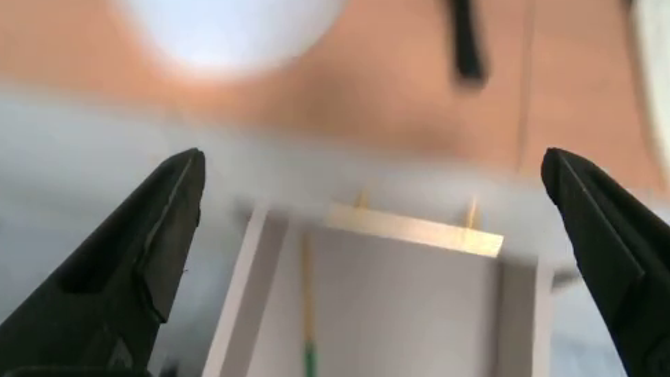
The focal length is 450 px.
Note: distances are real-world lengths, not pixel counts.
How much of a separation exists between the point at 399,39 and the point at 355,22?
1.29 inches

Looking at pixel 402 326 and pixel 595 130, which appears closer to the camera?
pixel 595 130

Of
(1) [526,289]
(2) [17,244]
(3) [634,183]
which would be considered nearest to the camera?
(3) [634,183]

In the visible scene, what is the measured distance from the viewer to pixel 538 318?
0.487 m

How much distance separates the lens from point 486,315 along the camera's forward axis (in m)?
0.615

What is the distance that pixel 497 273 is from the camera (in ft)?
2.062

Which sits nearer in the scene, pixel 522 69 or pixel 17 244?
pixel 522 69

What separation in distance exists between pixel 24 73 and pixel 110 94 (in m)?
0.068

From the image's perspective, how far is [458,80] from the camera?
0.275 m

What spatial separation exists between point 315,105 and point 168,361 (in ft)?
2.833

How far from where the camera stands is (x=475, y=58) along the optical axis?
10.99 inches

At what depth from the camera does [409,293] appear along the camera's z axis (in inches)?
24.91

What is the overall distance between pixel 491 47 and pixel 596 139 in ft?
0.281

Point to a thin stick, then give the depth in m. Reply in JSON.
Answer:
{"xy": [308, 324], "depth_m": 0.628}

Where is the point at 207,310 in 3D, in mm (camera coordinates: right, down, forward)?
(-271, 258, 969)

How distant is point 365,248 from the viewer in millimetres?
652

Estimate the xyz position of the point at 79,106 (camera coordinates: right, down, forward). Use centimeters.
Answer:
(-16.3, -5.2, 28.6)

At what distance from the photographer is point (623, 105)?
26.1 centimetres
